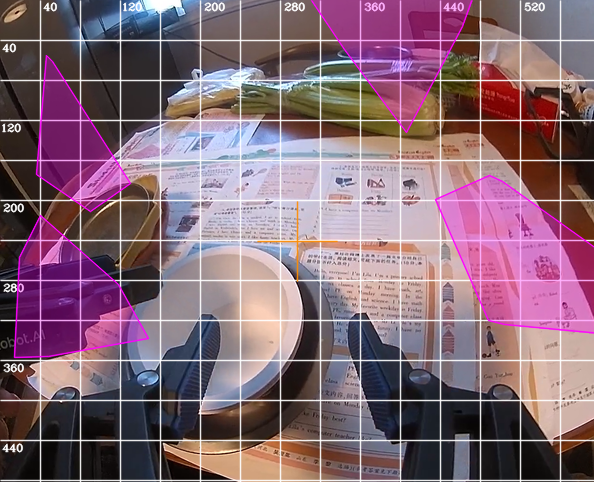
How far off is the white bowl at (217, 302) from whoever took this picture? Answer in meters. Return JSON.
{"answer_m": 0.201}
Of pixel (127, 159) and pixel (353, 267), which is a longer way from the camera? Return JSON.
{"answer": "pixel (127, 159)"}
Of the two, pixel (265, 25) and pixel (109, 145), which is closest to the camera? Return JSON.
{"answer": "pixel (109, 145)"}
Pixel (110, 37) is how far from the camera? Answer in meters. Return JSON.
{"answer_m": 0.747}
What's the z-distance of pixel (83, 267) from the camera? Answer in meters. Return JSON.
{"answer_m": 0.162}
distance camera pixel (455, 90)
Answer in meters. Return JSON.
{"answer_m": 0.335}
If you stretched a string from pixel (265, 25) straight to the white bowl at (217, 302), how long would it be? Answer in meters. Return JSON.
{"answer_m": 1.422}
